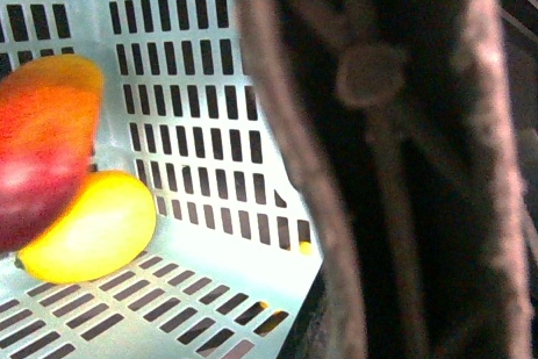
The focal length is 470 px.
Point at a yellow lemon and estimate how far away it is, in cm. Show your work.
Location: (91, 228)
Opposite edges: (51, 282), (143, 184)
Apparent size = sqrt((143 - 51)**2 + (282 - 184)**2) = 134 px
Real size ~ 8.2 cm
Distance = focal length * real size / apparent size = 470 * 8.2 / 134 = 28.8 cm
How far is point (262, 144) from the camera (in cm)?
28.2
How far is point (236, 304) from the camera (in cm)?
28.5
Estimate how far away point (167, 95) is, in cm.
30.7
